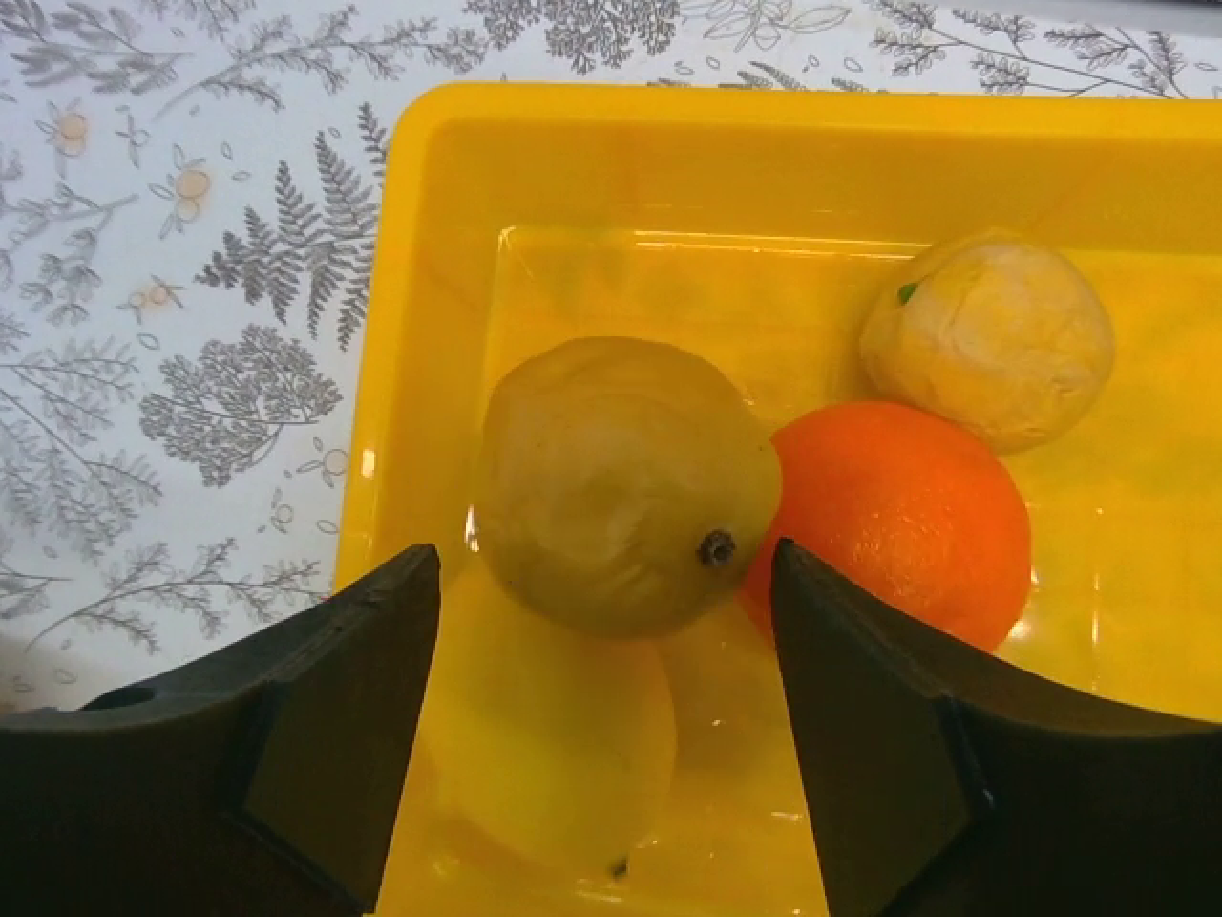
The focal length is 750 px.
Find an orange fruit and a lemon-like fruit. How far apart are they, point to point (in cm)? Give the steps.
Orange fruit: at (892, 491), depth ~ 17.2 cm
Lemon-like fruit: at (986, 333), depth ~ 18.2 cm
Difference across the image ~ 4.7 cm
Depth difference = 18.2 - 17.2 = 1.0 cm
Total distance = sqrt(difference across the image**2 + depth difference**2) = sqrt(4.7**2 + 1.0**2) = 4.8 cm
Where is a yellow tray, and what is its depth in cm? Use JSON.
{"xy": [732, 228], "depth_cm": 24.6}
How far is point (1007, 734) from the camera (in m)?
0.059
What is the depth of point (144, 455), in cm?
26.8
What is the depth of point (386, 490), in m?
0.196
